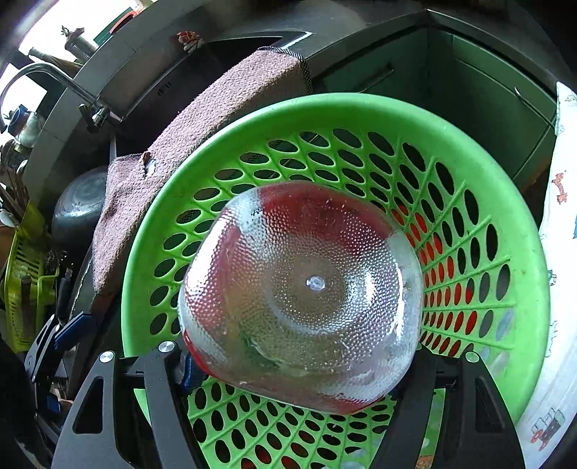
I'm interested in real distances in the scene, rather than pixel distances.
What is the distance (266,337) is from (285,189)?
1.94 inches

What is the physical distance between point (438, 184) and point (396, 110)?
0.170 ft

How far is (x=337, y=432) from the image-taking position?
0.142 meters

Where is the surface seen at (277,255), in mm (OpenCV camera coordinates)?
(-3, 3, 73)

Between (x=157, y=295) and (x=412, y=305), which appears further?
(x=157, y=295)

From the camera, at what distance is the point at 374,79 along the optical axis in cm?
27.0

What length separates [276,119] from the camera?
130mm

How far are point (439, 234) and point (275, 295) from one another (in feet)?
0.454

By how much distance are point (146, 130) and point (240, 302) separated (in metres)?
0.601

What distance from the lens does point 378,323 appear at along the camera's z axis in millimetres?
65

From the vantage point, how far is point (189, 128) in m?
0.207

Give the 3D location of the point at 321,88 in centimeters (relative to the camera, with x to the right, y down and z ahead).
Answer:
(4.3, -20.4, 23.3)

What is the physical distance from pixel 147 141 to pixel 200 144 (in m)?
0.423

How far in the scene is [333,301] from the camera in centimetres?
7.0

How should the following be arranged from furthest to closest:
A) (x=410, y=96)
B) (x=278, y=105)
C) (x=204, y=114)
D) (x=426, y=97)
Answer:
(x=426, y=97)
(x=410, y=96)
(x=204, y=114)
(x=278, y=105)

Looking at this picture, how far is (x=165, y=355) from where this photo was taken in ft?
0.227

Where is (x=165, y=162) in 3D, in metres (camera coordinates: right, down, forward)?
(-0.133, -0.090, 0.204)

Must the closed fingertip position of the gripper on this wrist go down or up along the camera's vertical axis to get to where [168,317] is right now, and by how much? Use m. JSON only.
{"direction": "down", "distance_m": 0.023}

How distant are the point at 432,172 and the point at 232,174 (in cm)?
14.5

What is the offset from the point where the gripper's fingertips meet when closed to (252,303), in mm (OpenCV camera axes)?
(-12, -18, -61)

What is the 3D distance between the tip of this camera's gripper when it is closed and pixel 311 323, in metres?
0.063

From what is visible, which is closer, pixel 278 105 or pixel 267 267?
pixel 267 267

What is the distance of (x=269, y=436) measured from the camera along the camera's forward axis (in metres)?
0.133

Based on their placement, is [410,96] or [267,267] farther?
[410,96]

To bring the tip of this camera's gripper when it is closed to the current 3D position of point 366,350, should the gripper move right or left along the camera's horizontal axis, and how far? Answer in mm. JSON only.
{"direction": "right", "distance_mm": 24}

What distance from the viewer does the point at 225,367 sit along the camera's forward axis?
2.38 inches

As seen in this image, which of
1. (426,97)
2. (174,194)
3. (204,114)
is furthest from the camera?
(426,97)
